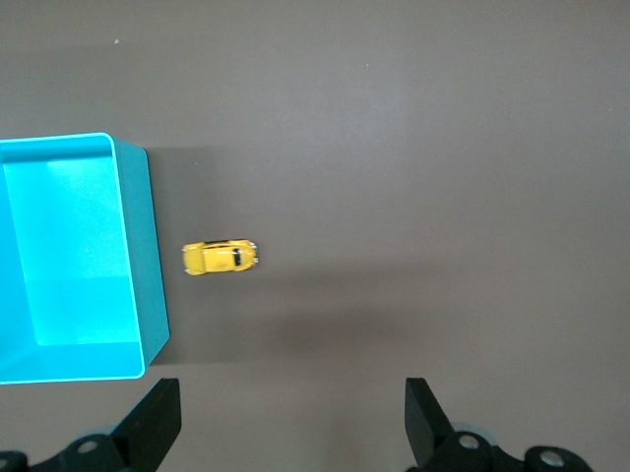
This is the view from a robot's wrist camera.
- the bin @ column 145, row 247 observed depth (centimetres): 53
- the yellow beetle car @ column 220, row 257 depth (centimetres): 54
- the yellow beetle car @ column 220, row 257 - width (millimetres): 44
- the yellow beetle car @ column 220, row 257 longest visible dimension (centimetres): 11
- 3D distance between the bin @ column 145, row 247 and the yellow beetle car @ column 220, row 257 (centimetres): 11
